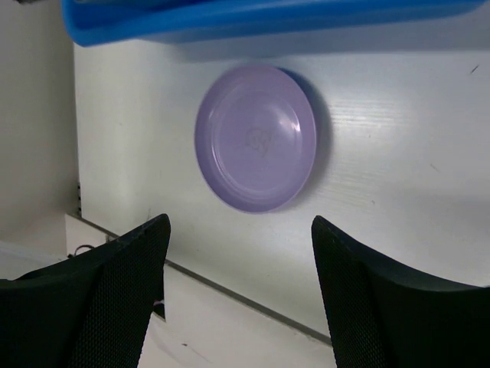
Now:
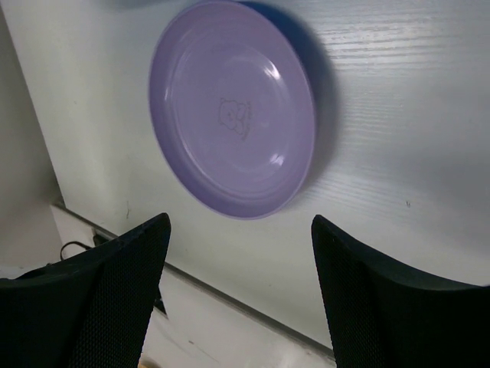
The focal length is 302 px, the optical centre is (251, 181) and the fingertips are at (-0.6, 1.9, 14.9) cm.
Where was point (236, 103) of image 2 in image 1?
[260, 130]
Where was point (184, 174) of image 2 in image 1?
[211, 179]
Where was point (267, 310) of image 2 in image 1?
[264, 299]
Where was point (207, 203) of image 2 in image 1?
[226, 201]
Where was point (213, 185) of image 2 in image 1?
[232, 189]
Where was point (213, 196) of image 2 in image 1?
[232, 196]
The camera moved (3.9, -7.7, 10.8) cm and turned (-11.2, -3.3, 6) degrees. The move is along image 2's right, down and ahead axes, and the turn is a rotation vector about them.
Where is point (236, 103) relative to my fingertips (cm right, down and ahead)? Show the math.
Same point in image 1: (260, 130)
Lens distortion: small
Without the rotation = (260, 130) rotated by (11.2, 3.3, -6) degrees = (270, 65)
Parallax in y = 65 - 103 = -38 px
Pixels from centre = 65 - 181 = -116 px
Depth = (focal length * move down - pixels from centre * move ahead) / parallax = (302 * (-7.7) - (-116) * 10.8) / (-38) = (-2325.4 - (-1252.8)) / (-38) = -1072.6 / (-38) = 28.2 cm
Right of the camera = (x - centre x) * depth / focal length = (236 - 251) * 28.2 / 302 = -1.4 cm
Down from the camera = (y - centre y) * depth / focal length = (103 - 181) * 28.2 / 302 = -7.3 cm
From the fingertips = (right, down, depth) - fingertips = (-1.4, -7.3, 28.2) - (-0.6, 1.9, 14.9) = (-0.8, -9.2, 13.3) cm
Between the fingers? no
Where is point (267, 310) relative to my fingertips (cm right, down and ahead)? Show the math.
Same point in image 1: (264, 299)
Lens distortion: small
Without the rotation = (264, 299) rotated by (11.2, 3.3, -6) degrees = (289, 233)
Parallax in y = 233 - 310 = -77 px
Pixels from centre = 233 - 181 = 52 px
Depth = (focal length * move down - pixels from centre * move ahead) / parallax = (302 * (-7.7) - 52 * 10.8) / (-77) = (-2325.4 - 561.6) / (-77) = -2887 / (-77) = 37.5 cm
Right of the camera = (x - centre x) * depth / focal length = (267 - 251) * 37.5 / 302 = 2.0 cm
Down from the camera = (y - centre y) * depth / focal length = (310 - 181) * 37.5 / 302 = 16.0 cm
From the fingertips = (right, down, depth) - fingertips = (2.0, 16.0, 37.5) - (-0.6, 1.9, 14.9) = (2.6, 14.1, 22.6) cm
Between the fingers? no
